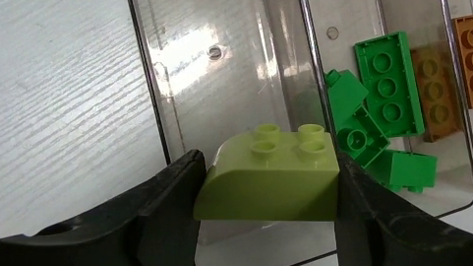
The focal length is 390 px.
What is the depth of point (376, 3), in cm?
26.2
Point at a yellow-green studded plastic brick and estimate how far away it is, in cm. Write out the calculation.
Location: (269, 172)
Edge pixels: (207, 172), (337, 172)
Span in pixels = 337 - 207 = 130 px
Real span ≈ 4.4 cm
Depth = focal length · real span / span in pixels = 390 · 4.4 / 130 = 13.2 cm
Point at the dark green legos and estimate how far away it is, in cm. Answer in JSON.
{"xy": [387, 83], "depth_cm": 24.5}
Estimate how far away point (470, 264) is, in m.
0.042
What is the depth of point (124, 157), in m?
0.218
